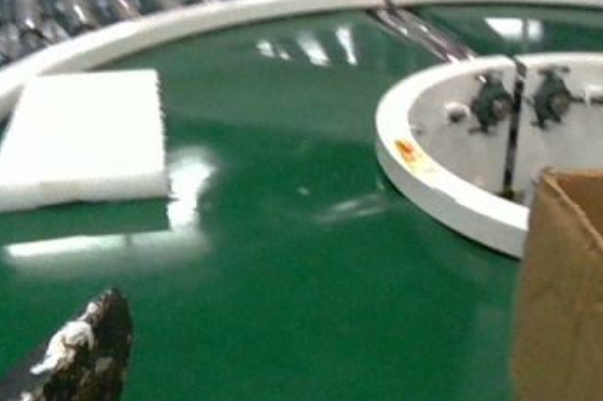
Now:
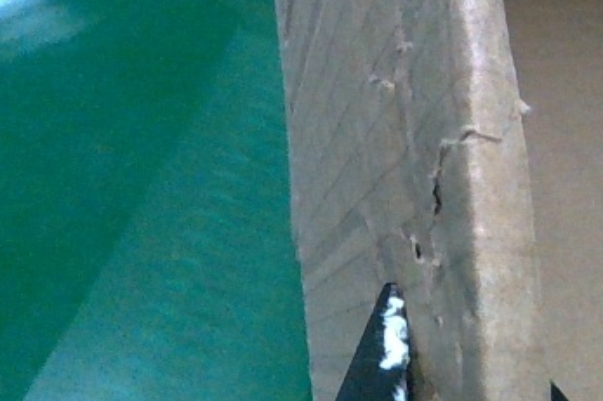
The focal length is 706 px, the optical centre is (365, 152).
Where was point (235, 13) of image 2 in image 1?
[475, 279]
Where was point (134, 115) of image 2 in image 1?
[392, 394]
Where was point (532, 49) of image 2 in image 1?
out of view
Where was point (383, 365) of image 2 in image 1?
on the gripper
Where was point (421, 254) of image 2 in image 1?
moved
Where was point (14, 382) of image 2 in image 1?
out of view
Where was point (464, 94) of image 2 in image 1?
moved
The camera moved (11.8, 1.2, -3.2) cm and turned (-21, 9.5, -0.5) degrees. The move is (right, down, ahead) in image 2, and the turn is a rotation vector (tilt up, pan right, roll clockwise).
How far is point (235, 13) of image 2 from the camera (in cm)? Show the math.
Match in image 1: (475, 279)
Lens distortion: small
Without the rotation = (475, 279) rotated by (21, -9.5, 0.5) degrees = (356, 17)
Disparity in x = 356 - 235 = 121 px
Pixels from centre = 356 - 365 = -9 px
Depth = (focal length · move right - pixels from centre · move ahead) / disparity = (706 · 11.8 - (-9) · (-3.2)) / 121 = (8330.8 - 28.8) / 121 = 8302 / 121 = 68.6 cm
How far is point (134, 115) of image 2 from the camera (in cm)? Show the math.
Match in image 1: (392, 394)
Lens distortion: small
Without the rotation = (392, 394) rotated by (21, -9.5, 0.5) degrees = (274, 126)
Disparity in x = 274 - 134 = 140 px
Pixels from centre = 274 - 365 = -91 px
Depth = (focal length · move right - pixels from centre · move ahead) / disparity = (706 · 11.8 - (-91) · (-3.2)) / 140 = (8330.8 - 291.2) / 140 = 8039.6 / 140 = 57.4 cm
